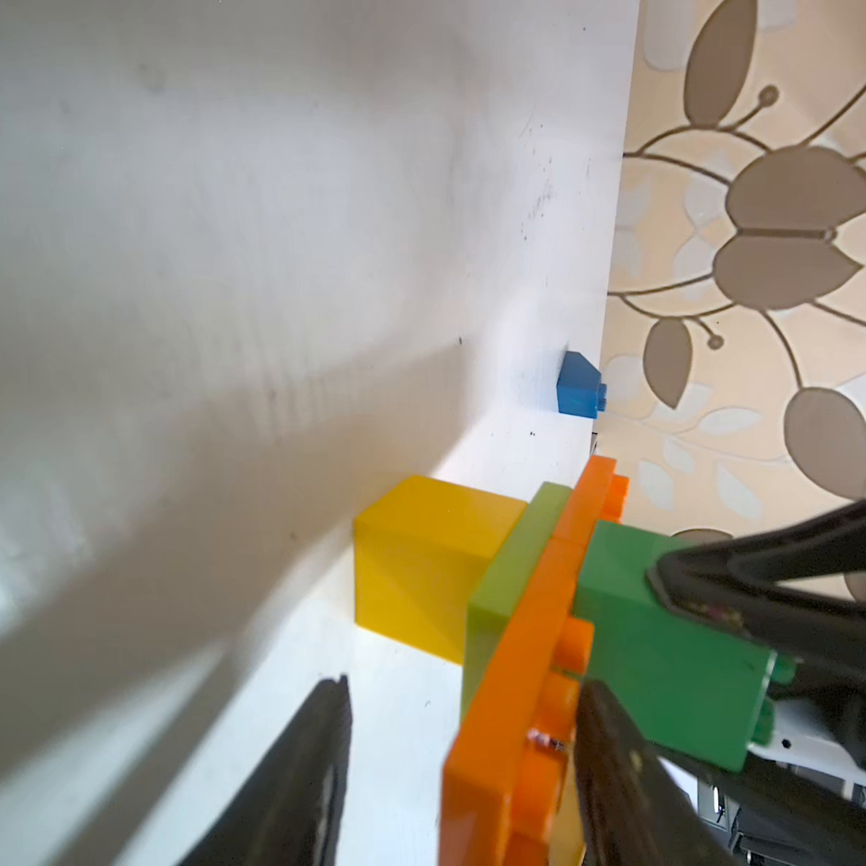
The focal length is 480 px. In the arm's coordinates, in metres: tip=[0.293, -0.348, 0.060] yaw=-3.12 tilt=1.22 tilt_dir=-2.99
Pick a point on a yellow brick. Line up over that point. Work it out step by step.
Yellow brick: pixel (418, 561)
Spot straight below the gripper: (295, 649)
Offset right in the picture ≈ 0.025 m
Offset up in the picture ≈ 0.010 m
Picture right, in the arm's axes = (cos(yaw), sin(yaw)) = (cos(-3.12), sin(-3.12)) = (-1.000, -0.022)
Picture up, in the arm's axes = (-sin(yaw), cos(yaw)) = (0.022, -1.000)
Move = offset right × picture right + offset up × picture up = 0.025 × (-1.000, -0.022) + 0.010 × (0.022, -1.000) = (-0.025, -0.011) m
Target = tip + move = (0.293, -0.348) + (-0.025, -0.011) = (0.268, -0.359) m
Length of the move = √((-0.025)² + (-0.011)²) = 0.027 m
Lined up before the move (within 0.02 m)? 0.027 ≥ 0.02, so no
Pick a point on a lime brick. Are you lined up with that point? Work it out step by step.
Lime brick: pixel (504, 592)
Spot straight below the gripper: (295, 649)
Offset right in the picture ≈ 0.014 m
Offset up in the picture ≈ 0.016 m
Picture right, in the arm's axes = (cos(yaw), sin(yaw)) = (cos(-3.12), sin(-3.12)) = (-1.000, -0.022)
Picture up, in the arm's axes = (-sin(yaw), cos(yaw)) = (0.022, -1.000)
Move = offset right × picture right + offset up × picture up = 0.014 × (-1.000, -0.022) + 0.016 × (0.022, -1.000) = (-0.014, -0.016) m
Target = tip + move = (0.293, -0.348) + (-0.014, -0.016) = (0.279, -0.364) m
Length of the move = √((-0.014)² + (-0.016)²) = 0.021 m
Lined up (within 0.02 m)? 0.021 ≥ 0.02, so no
